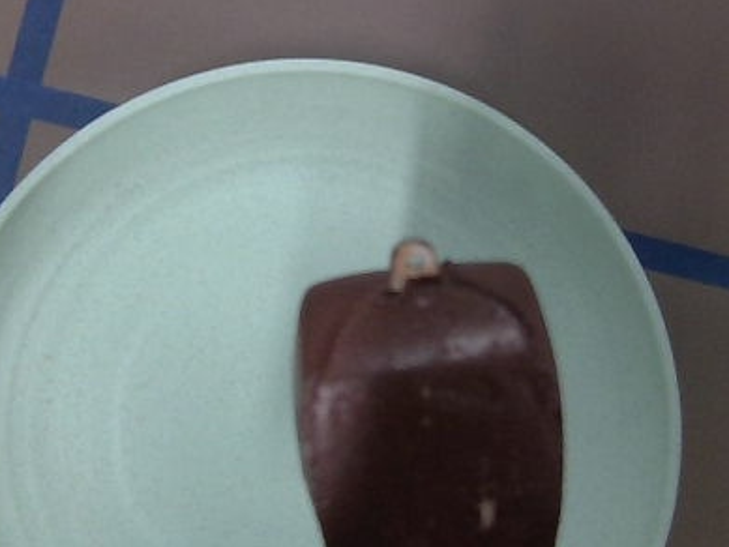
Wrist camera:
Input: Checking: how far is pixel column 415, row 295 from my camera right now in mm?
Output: 111 millimeters
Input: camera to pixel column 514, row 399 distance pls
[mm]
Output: 112 millimeters
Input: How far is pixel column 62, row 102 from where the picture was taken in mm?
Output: 246 millimeters
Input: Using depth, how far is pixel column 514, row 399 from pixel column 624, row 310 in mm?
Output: 144 millimeters
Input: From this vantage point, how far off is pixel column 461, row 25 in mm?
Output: 257 millimeters
